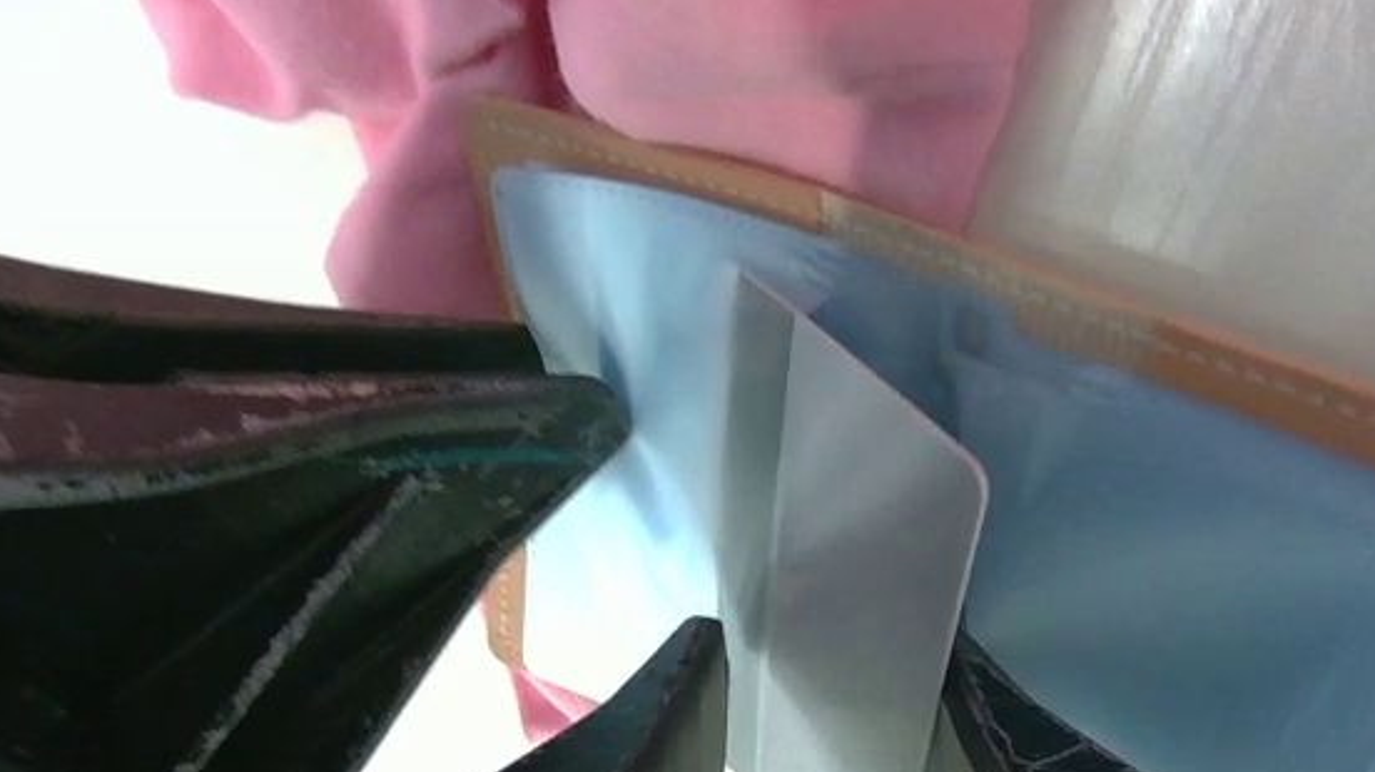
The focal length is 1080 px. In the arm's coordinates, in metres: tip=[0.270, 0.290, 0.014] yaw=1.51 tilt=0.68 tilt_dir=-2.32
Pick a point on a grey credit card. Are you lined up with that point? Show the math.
Grey credit card: pixel (838, 561)
Where the gripper would land if it went straight down: (827, 629)
Error right in the picture ≈ 0.001 m
Error up in the picture ≈ 0.011 m
Picture right, in the arm's axes = (cos(yaw), sin(yaw)) = (cos(1.51), sin(1.51)) = (0.061, 0.998)
Picture up, in the arm's axes = (-sin(yaw), cos(yaw)) = (-0.998, 0.061)
Move = error right · picture right + error up · picture up = 0.001 · (0.061, 0.998) + 0.011 · (-0.998, 0.061) = (-0.011, 0.002) m
Target = tip + move = (0.270, 0.290) + (-0.011, 0.002) = (0.259, 0.292) m
Distance to move = √((-0.011)² + 0.002²) = 0.011 m
Lined up (within 0.02 m)? 0.011 < 0.02, so yes
